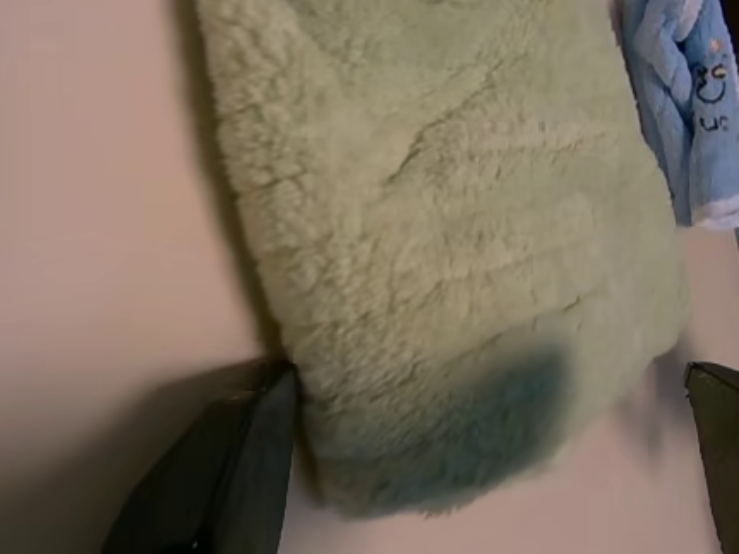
**What distance separates the surface at column 131, row 108 from the surface at column 249, row 78? Give it in millimeters.**
20

**Is the surface at column 249, row 78 more remote from the camera than the surface at column 657, row 517?**
No

**is the surface at column 131, row 108 behind the surface at column 420, row 67 depth-wise**
No

**is the camera less than 90 mm away from the surface at column 499, row 155**
No

**Measure how far the surface at column 499, row 155 and the surface at column 420, row 67 are from each other. Give it in millimeters.**
25

